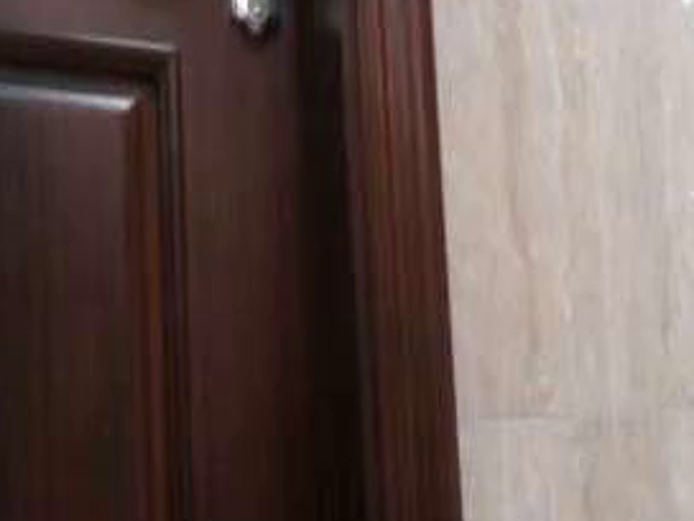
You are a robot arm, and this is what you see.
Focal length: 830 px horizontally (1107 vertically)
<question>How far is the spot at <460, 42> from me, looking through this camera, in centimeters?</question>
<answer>Close to 73 cm.</answer>
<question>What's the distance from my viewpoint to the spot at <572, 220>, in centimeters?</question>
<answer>Roughly 74 cm from the viewpoint.</answer>
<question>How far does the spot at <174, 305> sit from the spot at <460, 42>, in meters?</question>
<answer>approx 0.30 m</answer>
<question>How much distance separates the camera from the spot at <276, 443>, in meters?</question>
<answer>The camera is 0.71 m from the spot at <276, 443>.</answer>
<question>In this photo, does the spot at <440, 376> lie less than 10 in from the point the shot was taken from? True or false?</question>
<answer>false</answer>
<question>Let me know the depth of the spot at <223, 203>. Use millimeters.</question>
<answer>736 mm.</answer>
